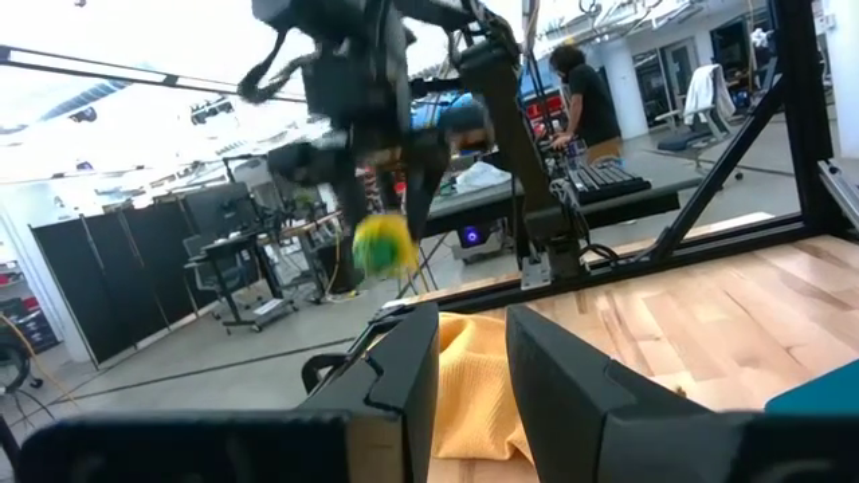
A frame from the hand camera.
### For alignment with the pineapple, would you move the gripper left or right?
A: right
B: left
B

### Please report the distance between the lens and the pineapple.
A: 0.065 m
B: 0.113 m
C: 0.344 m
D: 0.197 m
C

